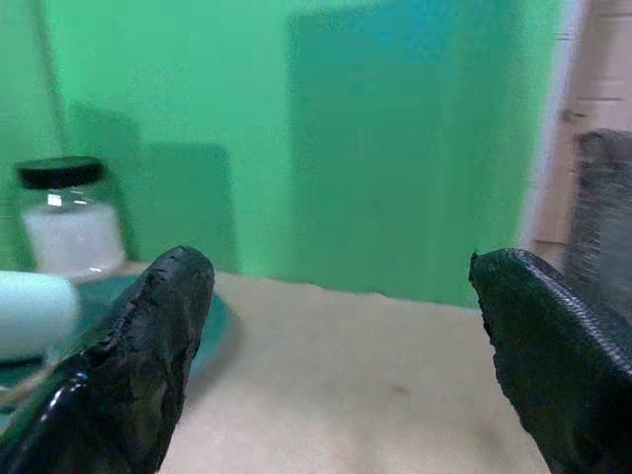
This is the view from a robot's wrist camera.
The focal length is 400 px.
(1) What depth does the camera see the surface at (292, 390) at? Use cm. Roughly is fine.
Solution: 32 centimeters.
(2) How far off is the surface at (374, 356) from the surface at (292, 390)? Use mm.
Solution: roughly 81 millimeters
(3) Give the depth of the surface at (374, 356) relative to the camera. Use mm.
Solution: About 357 millimeters.
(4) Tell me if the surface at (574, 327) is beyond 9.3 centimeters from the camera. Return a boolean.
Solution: False
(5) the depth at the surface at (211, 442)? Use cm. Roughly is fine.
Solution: I'd estimate 28 centimeters.
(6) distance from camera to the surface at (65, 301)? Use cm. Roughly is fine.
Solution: About 35 centimeters from the camera.
